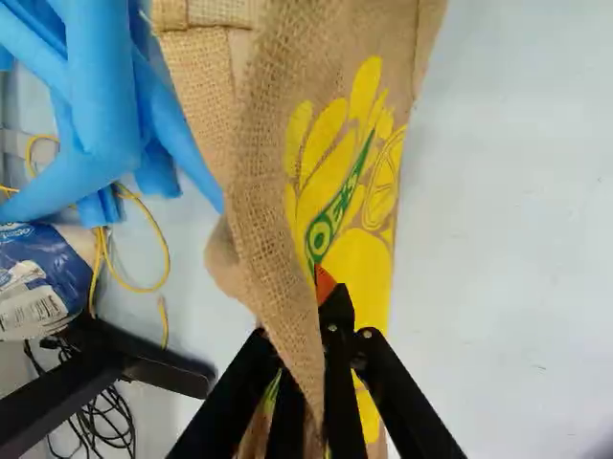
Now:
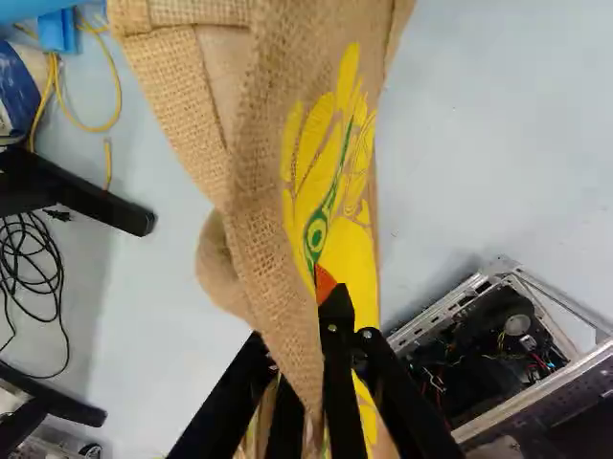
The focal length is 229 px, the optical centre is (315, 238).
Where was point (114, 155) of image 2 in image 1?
[168, 311]
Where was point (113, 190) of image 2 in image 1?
[171, 346]
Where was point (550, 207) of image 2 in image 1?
out of view
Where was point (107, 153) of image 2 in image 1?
[162, 310]
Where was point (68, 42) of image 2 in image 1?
[110, 216]
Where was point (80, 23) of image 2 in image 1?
[121, 191]
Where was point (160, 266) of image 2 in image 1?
hidden
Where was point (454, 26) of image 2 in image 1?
[567, 74]
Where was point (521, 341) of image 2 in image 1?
out of view
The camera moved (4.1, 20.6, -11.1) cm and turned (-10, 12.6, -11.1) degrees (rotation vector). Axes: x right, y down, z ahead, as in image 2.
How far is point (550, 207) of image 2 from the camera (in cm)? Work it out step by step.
In image 1: out of view, so can't triangulate
Depth by eye ≈ 53.0 cm
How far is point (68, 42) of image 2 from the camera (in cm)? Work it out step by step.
In image 1: (110, 216)
Lens distortion: too large to triangulate
Depth by eye ≈ 43.9 cm
